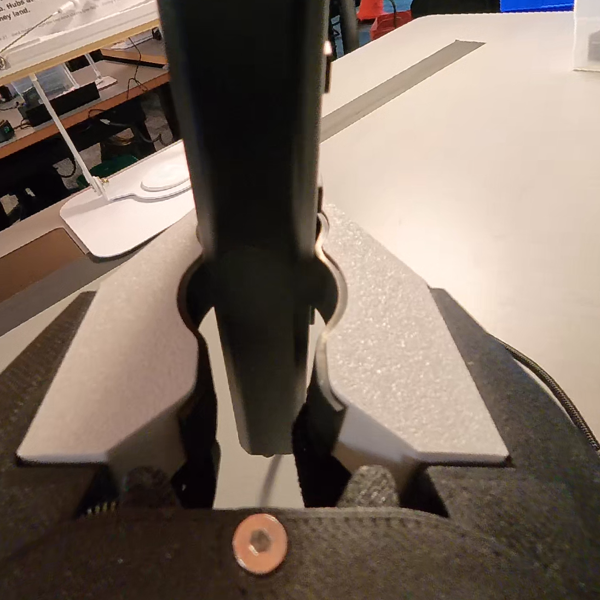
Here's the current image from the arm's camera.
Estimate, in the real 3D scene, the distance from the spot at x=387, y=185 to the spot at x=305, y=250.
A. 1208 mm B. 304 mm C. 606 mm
B
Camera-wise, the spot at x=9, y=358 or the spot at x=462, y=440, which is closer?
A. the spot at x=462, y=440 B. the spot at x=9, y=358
A
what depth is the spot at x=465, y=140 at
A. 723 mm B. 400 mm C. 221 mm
B
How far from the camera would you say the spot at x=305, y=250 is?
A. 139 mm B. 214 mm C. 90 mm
C
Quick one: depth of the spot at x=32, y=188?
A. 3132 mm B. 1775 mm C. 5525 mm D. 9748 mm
B
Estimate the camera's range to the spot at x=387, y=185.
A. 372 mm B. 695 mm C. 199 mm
A
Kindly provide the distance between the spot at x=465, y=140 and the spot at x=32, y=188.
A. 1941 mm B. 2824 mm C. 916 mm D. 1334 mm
A
